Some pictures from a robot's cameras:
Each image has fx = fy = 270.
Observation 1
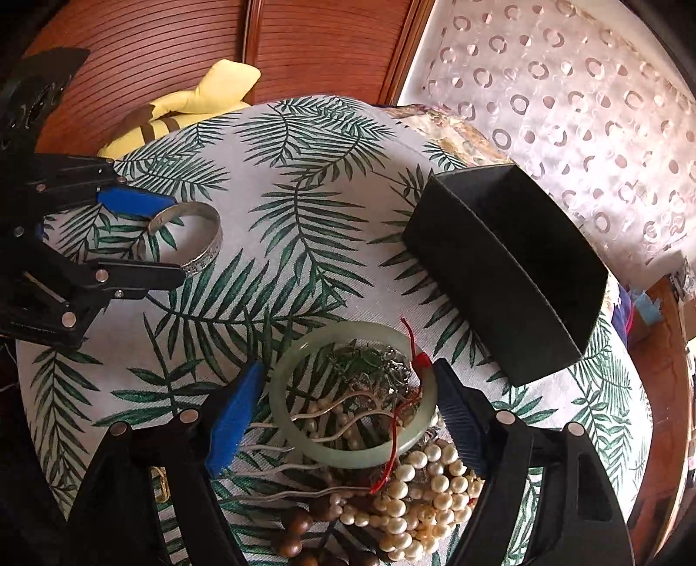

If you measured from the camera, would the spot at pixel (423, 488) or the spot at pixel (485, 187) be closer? spot at pixel (423, 488)
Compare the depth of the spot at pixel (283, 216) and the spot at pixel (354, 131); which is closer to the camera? spot at pixel (283, 216)
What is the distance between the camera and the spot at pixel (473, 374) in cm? 14.1
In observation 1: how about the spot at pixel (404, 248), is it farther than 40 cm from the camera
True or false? False
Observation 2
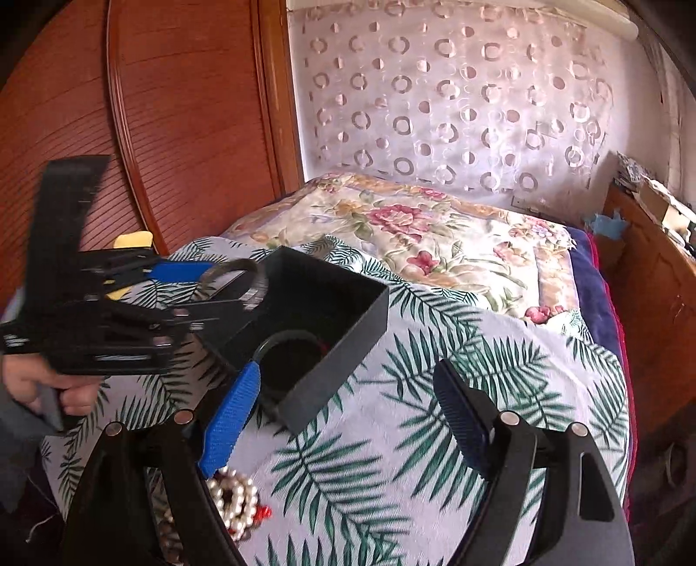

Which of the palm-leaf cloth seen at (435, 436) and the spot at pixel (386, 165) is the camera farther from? spot at pixel (386, 165)
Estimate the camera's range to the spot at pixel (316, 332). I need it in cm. 25.2
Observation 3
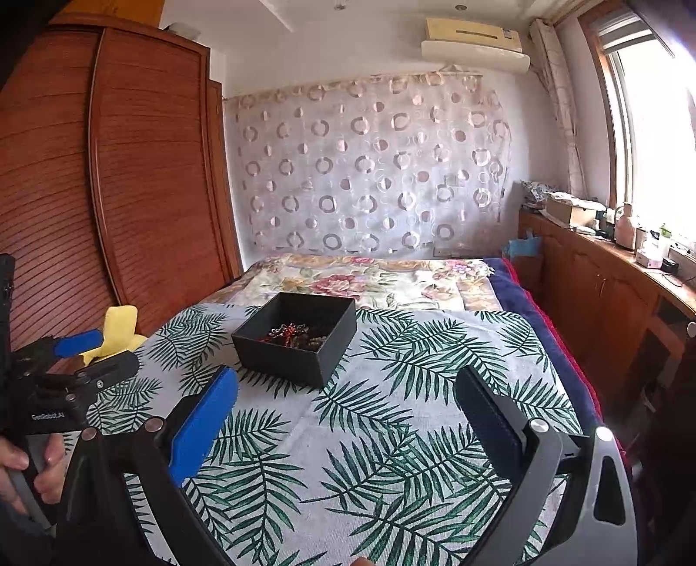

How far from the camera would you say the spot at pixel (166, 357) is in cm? 37.4
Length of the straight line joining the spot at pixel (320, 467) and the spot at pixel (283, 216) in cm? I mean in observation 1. 15.3
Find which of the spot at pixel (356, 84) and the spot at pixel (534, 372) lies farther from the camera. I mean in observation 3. spot at pixel (356, 84)
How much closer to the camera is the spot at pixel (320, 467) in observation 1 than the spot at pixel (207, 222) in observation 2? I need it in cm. 88.0
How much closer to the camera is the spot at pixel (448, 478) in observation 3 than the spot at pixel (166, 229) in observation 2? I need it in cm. 62.5
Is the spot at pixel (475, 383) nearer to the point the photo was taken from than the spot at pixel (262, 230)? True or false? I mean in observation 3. True
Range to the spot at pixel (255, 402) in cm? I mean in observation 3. 28.9
